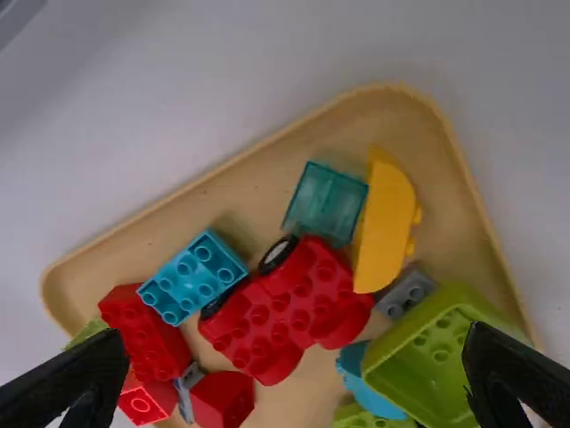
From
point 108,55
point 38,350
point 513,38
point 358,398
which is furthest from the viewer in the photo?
point 38,350

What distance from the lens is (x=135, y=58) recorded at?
0.17m

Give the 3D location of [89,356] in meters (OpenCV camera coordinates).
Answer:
(-0.046, 0.032, 0.079)

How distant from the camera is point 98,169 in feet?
0.65

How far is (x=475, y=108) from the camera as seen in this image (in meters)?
0.16

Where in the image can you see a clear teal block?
[324,202]

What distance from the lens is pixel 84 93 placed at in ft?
0.60

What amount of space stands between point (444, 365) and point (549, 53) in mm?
156

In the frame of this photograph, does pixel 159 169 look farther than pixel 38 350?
No

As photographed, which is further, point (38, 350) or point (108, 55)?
point (38, 350)

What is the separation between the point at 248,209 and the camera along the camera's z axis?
0.638 ft

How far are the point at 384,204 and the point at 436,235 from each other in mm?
52

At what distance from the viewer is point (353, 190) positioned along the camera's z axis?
0.543 ft

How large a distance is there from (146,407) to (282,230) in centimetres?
16.6

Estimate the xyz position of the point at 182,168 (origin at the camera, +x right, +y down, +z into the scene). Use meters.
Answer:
(-0.061, -0.027, 0.191)

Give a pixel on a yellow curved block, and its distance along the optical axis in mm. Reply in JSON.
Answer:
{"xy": [386, 223], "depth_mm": 154}

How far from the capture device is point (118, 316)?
0.696 feet

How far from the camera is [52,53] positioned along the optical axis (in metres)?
0.18

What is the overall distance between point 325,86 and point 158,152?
0.10 m
